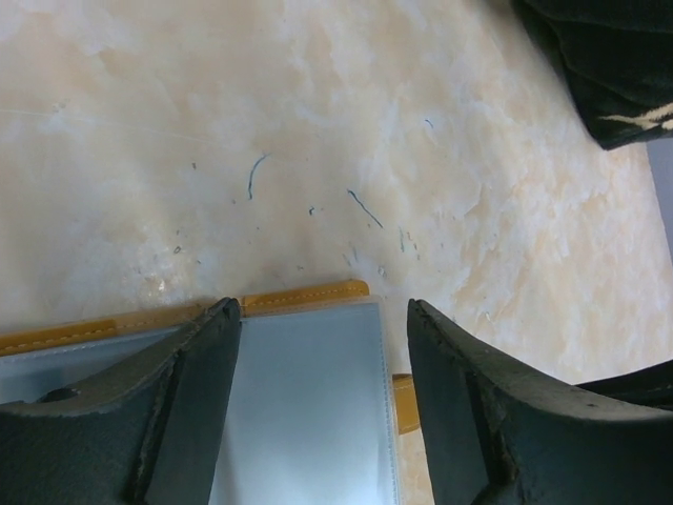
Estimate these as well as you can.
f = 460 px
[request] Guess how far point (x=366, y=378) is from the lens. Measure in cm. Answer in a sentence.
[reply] Point (x=366, y=378) lies at roughly 19.2 centimeters from the camera.
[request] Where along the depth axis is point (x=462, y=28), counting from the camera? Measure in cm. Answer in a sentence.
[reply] Seen from the camera, point (x=462, y=28) lies at a depth of 25.7 centimeters.
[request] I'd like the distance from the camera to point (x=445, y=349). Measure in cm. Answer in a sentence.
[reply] In this image, the depth of point (x=445, y=349) is roughly 10.6 centimeters.
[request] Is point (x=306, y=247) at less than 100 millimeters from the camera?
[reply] No.
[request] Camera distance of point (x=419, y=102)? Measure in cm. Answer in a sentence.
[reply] The distance from the camera to point (x=419, y=102) is 22.7 centimeters.
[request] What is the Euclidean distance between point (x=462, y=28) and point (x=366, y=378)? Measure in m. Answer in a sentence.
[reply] The estimated distance from point (x=366, y=378) to point (x=462, y=28) is 0.199 meters.
